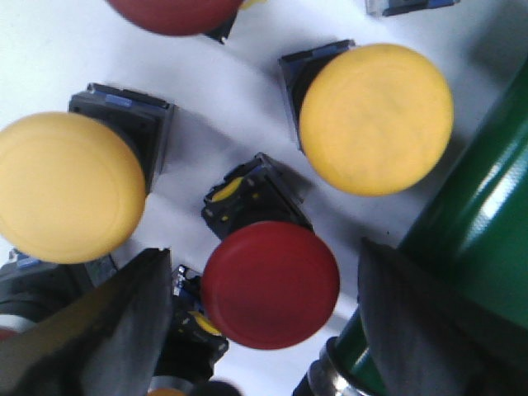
[request] Which side of the yellow button near 376,120 would I tap, right or left as seen in the image, to move it closer to the red button near 270,280?
[reply] right
[request] Is the yellow button near 376,120 the wrong answer to 'which is more to the right in this image, the yellow button near 376,120 or the red button near 270,280?'
[reply] no
[request] After turning the picture upside down, would the red button near 270,280 end up nearer the top edge than the yellow button near 376,120?
[reply] yes
